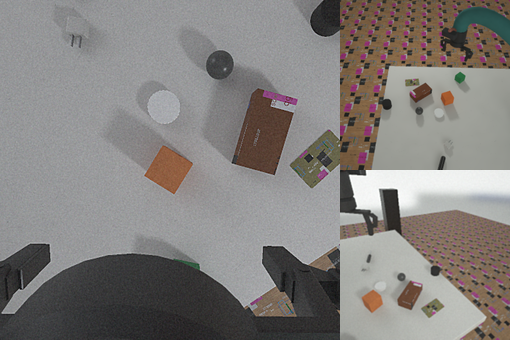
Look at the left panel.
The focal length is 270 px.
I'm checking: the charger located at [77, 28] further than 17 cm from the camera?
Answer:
yes
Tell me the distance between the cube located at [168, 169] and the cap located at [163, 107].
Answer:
10.5 cm
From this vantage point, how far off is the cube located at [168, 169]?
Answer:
40.8 cm
